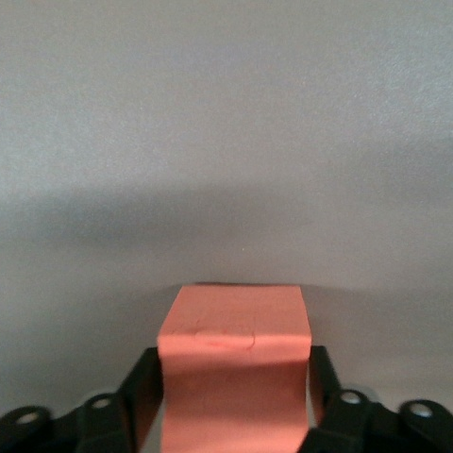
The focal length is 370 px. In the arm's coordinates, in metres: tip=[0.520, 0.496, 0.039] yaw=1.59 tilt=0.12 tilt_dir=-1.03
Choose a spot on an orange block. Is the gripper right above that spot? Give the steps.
Orange block: at (235, 378)
Spot straight below the gripper: (236, 360)
Gap right in the picture ≈ 0.003 m
Gap up in the picture ≈ 0.005 m (as if seen from straight overhead; perspective puts the point's pixel below the landing spot)
Picture right, in the arm's axes = (cos(yaw), sin(yaw)) = (cos(1.59), sin(1.59)) = (-0.019, 1.000)
Picture up, in the arm's axes = (-sin(yaw), cos(yaw)) = (-1.000, -0.019)
Move = gap right · picture right + gap up · picture up = 0.003 · (-0.019, 1.000) + 0.005 · (-1.000, -0.019) = (-0.005, 0.003) m
Goal = tip + move = (0.520, 0.496) + (-0.005, 0.003) = (0.515, 0.499) m
Length of the move = √((-0.005)² + 0.003²) = 0.006 m
Lined up (within 0.02 m)? 0.006 < 0.02, so yes
